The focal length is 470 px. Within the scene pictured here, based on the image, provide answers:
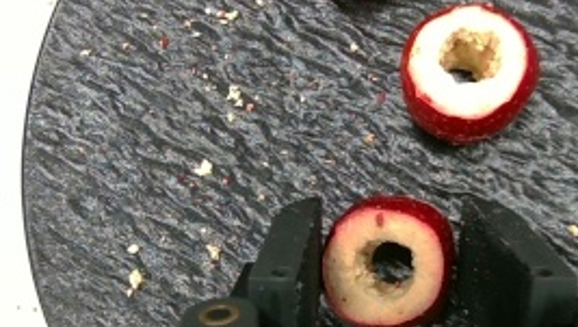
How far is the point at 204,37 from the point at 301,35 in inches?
1.11

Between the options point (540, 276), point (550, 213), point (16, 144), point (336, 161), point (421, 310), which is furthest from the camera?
point (16, 144)

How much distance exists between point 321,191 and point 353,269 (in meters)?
0.043

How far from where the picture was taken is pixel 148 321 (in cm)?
12.4

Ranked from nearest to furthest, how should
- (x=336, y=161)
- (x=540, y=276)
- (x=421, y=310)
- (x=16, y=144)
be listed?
1. (x=540, y=276)
2. (x=421, y=310)
3. (x=336, y=161)
4. (x=16, y=144)

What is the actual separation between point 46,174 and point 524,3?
134 millimetres

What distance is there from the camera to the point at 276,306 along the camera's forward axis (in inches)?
2.67

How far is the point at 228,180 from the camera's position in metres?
0.132

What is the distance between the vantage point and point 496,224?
0.257ft

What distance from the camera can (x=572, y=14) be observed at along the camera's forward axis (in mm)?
110

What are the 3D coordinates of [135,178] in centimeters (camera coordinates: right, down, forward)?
(-4.2, 0.4, 13.6)

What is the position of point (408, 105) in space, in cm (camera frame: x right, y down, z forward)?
(2.8, -1.4, 10.8)

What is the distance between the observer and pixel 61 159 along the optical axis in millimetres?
138

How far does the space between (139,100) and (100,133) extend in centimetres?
1.4

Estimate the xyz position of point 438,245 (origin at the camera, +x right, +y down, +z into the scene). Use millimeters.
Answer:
(26, 14, 77)

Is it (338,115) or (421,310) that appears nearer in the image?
(421,310)

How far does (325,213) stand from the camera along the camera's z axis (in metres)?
0.122

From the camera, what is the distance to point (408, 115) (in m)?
0.120

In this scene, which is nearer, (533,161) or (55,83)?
(533,161)

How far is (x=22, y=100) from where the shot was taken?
0.571ft

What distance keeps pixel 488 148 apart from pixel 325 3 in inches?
2.36

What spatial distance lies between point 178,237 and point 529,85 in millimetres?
95

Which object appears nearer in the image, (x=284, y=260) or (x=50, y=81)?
(x=284, y=260)
